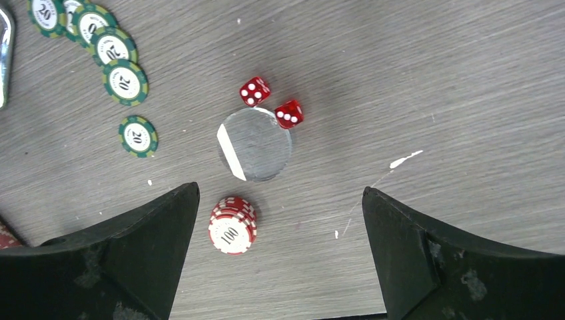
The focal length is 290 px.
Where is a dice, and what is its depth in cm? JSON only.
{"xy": [254, 91], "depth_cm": 21.4}
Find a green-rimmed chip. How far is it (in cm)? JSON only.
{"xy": [138, 133], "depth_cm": 26.4}
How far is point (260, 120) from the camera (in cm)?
23.4
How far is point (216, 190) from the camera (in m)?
0.270
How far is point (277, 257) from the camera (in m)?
0.283
